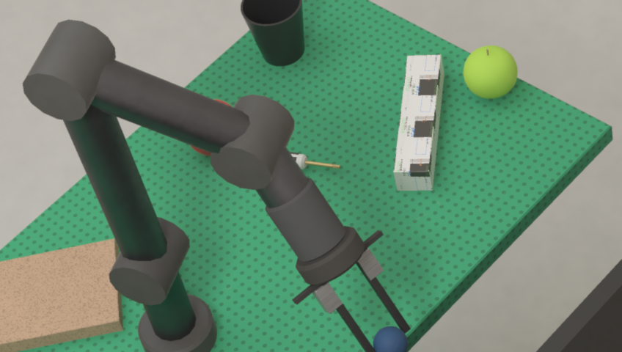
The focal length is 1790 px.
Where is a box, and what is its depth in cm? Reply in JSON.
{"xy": [419, 123], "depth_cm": 230.2}
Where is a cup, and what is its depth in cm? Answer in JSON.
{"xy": [276, 28], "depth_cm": 239.4}
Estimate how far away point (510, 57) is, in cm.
232.7
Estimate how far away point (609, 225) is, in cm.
314.1
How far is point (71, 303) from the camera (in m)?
2.231
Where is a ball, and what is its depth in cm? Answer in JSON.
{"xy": [390, 340], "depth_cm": 201.8}
